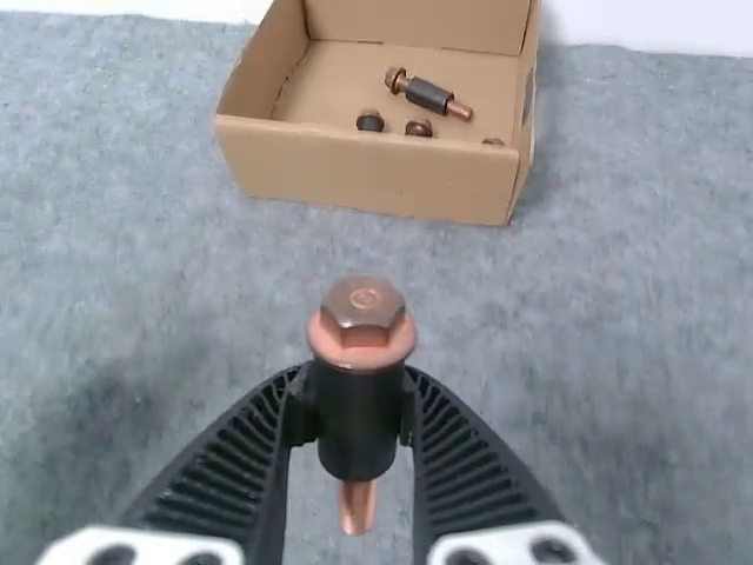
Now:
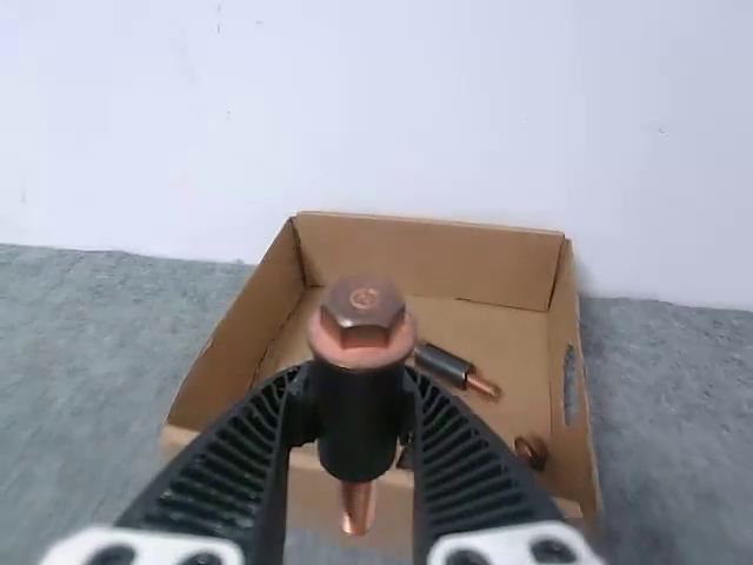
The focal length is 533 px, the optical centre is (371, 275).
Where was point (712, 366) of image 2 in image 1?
[648, 93]
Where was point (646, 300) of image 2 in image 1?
[605, 46]
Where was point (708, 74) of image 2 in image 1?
out of view
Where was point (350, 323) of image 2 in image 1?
moved
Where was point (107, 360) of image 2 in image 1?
[147, 99]
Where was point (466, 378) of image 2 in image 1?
[446, 104]
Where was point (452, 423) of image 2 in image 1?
on the gripper
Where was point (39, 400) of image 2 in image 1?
[98, 129]
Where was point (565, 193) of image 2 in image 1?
out of view
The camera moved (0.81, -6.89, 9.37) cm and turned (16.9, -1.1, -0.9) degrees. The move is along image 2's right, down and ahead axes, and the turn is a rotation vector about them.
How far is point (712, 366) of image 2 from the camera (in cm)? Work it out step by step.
Match in image 1: (648, 93)
Lens distortion: small
Corrected for the turn = (648, 93) rotated by (-16.9, 1.1, 0.9) degrees = (648, 260)
Shift in y = 260 - 366 = -106 px
Pixels from centre = 260 - 275 = -15 px
Depth = (focal length * move down - pixels from centre * move ahead) / shift = (533 * (-6.89) - (-15) * 9.37) / (-106) = (-3672.37 - (-140.55)) / (-106) = -3531.82 / (-106) = 33.3 cm
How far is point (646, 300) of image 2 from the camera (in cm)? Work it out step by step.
Match in image 1: (605, 46)
Lens distortion: small
Corrected for the turn = (605, 46) rotated by (-16.9, 1.1, 0.9) degrees = (601, 218)
Shift in y = 218 - 300 = -82 px
Pixels from centre = 218 - 275 = -57 px
Depth = (focal length * move down - pixels from centre * move ahead) / shift = (533 * (-6.89) - (-57) * 9.37) / (-82) = (-3672.37 - (-534.09)) / (-82) = -3138.28 / (-82) = 38.3 cm
